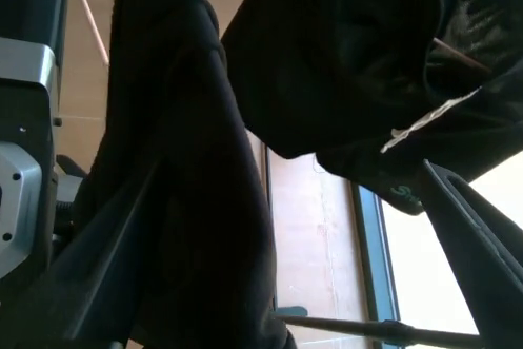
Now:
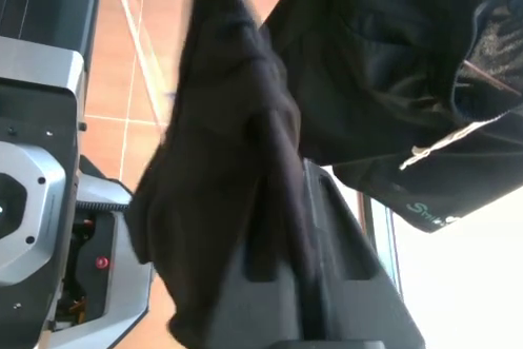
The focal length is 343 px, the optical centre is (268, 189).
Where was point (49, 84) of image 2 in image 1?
[21, 80]
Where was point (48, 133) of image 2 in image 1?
[22, 129]
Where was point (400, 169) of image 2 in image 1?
[381, 152]
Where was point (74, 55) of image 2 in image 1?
[44, 49]
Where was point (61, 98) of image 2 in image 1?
[33, 93]
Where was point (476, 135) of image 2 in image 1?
[452, 114]
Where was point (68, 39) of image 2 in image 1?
[38, 33]
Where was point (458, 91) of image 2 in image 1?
[430, 70]
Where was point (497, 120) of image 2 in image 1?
[470, 97]
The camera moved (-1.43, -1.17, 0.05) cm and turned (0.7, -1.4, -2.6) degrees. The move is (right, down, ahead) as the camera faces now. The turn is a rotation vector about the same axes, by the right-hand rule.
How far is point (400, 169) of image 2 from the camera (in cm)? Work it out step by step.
Match in image 1: (381, 152)
Lens distortion: small
Without the rotation = (381, 152) rotated by (-0.7, 1.4, 2.6) degrees = (392, 161)
Disparity in x = 392 - 400 = -8 px, too small to triangulate
Depth by eye ≈ 58.4 cm
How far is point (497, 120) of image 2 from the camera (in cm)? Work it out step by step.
Match in image 1: (470, 97)
Lens distortion: small
Without the rotation = (470, 97) rotated by (-0.7, 1.4, 2.6) degrees = (485, 110)
Disparity in x = 485 - 497 = -12 px
Pixels from centre = 485 - 268 = 217 px
Depth = (focal length × move right - pixels from centre × move ahead) / disparity = (343 × (-1.43) - 217 × 0.05) / (-12) = (-490.49 - 10.85) / (-12) = -501.34 / (-12) = 41.8 cm
